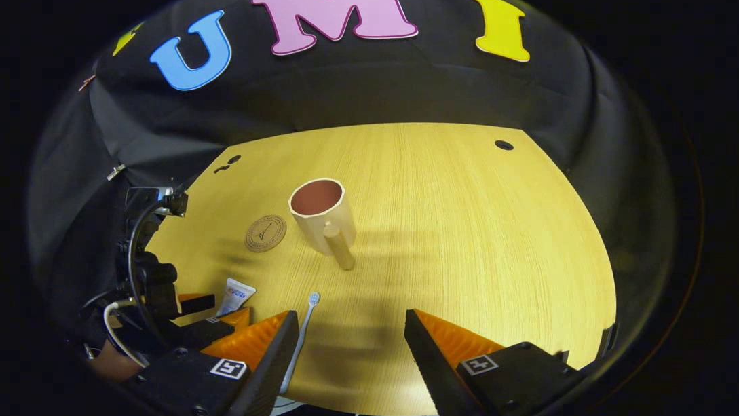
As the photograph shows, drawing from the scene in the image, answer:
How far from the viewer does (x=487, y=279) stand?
0.806ft

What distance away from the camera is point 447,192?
37.3 cm

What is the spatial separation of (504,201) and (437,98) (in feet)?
1.248

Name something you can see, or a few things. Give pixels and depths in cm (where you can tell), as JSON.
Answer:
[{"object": "toothpaste", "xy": [235, 296], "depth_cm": 27.1}, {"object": "toothbrush", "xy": [304, 330]}, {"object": "cup", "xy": [322, 218], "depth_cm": 24.9}, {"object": "coaster", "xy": [265, 233], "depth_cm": 36.5}]

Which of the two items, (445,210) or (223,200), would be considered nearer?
(445,210)

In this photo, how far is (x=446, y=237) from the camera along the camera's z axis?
306 millimetres

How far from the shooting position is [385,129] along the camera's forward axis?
58.8cm

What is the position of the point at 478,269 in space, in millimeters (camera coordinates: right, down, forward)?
(151, 92, 259)

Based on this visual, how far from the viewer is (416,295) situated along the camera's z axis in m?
0.249

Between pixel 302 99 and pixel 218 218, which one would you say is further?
pixel 302 99

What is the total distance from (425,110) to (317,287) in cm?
58.1

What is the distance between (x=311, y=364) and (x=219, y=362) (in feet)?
0.652

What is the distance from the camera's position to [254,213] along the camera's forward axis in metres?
0.411

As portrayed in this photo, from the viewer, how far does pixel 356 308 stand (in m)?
0.247

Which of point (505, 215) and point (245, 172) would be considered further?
point (245, 172)

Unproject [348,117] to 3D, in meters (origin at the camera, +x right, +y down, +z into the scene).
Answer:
(-0.057, -0.317, 0.611)

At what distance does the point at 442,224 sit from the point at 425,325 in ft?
0.752

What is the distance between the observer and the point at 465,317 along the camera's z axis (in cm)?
21.5
